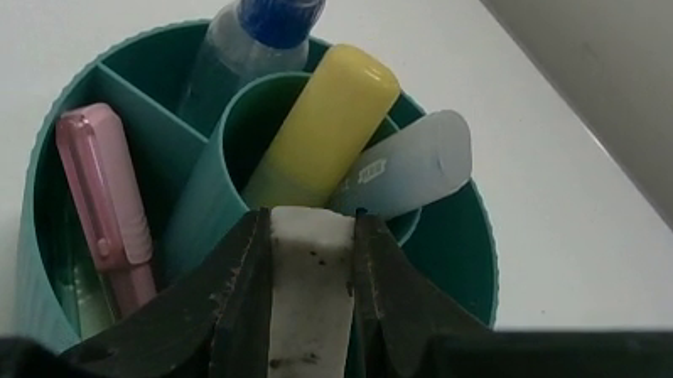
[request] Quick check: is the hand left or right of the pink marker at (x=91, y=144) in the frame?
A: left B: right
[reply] B
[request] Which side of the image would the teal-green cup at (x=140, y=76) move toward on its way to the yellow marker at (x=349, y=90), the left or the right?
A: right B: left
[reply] A
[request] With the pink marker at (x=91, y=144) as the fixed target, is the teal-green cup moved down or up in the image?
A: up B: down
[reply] B
